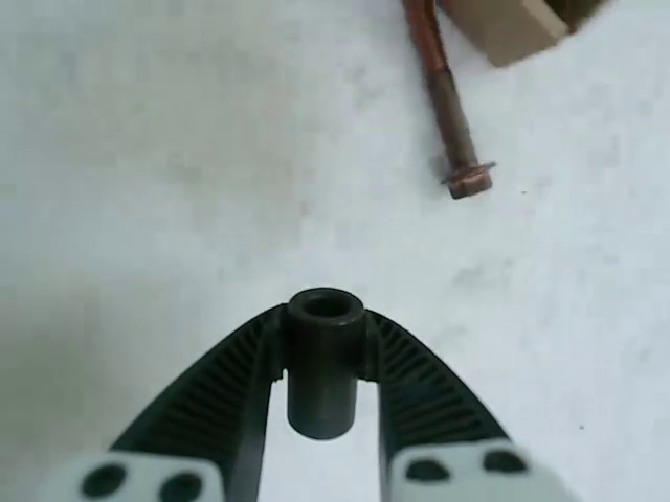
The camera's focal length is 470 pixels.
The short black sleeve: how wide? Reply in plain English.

I'd estimate 1.9 cm.

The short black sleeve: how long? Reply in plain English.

Approximately 4.0 cm.

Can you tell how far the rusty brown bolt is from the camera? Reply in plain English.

About 17.4 cm.

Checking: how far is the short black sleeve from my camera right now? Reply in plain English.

12.0 cm, roughly.

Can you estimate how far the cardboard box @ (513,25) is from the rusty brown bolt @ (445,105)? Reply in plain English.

My estimate is 3.6 cm.

